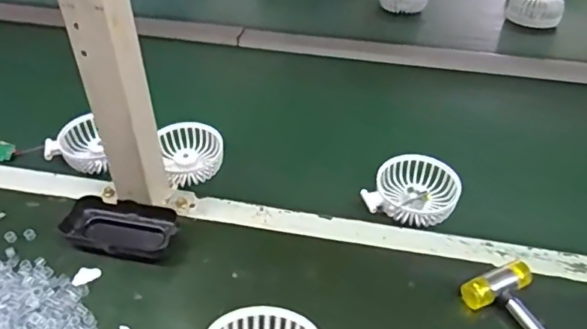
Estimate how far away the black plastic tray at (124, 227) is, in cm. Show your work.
Edge pixels: (63, 219), (170, 240)
True size ≈ 10.8 cm
Apparent size = √((170 - 63)² + (240 - 219)²) = 109 px
Focal length ≈ 540 px
Depth = focal length · true size / apparent size = 540 · 10.8 / 109 = 53.5 cm
